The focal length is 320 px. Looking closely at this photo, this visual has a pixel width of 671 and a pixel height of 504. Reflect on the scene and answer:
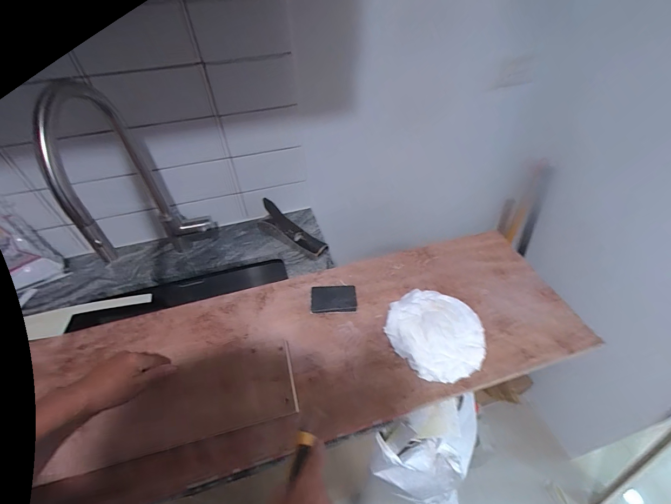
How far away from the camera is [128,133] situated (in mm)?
605

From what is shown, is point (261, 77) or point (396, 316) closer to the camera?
point (396, 316)

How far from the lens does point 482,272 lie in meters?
0.72

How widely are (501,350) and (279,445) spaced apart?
0.42m

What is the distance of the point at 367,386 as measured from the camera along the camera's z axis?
548mm

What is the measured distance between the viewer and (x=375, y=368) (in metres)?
0.57

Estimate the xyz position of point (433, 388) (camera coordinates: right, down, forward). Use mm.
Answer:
(165, 231, 544)

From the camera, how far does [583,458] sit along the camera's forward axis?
114.9 centimetres

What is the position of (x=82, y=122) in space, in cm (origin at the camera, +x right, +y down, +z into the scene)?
(-46.2, -23.6, 58.8)

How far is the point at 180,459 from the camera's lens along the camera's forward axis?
48.0cm

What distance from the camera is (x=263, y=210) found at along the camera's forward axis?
868 millimetres

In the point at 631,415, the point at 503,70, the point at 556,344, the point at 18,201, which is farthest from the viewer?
the point at 631,415

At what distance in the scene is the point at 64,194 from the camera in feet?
1.36

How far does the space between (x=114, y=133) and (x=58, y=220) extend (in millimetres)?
264

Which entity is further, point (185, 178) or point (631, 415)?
point (631, 415)

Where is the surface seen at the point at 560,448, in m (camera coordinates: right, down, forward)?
(0.834, 0.728, 1.192)

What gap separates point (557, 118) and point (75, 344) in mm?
1311

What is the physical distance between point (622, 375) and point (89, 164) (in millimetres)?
1669

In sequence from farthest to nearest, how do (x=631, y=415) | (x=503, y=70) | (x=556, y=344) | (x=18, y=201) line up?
(x=631, y=415) → (x=503, y=70) → (x=18, y=201) → (x=556, y=344)

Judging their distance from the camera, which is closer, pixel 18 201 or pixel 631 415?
pixel 18 201

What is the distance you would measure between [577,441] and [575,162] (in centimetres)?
98.5

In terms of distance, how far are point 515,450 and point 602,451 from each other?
0.27 meters

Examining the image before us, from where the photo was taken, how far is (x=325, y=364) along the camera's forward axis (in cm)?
58.2
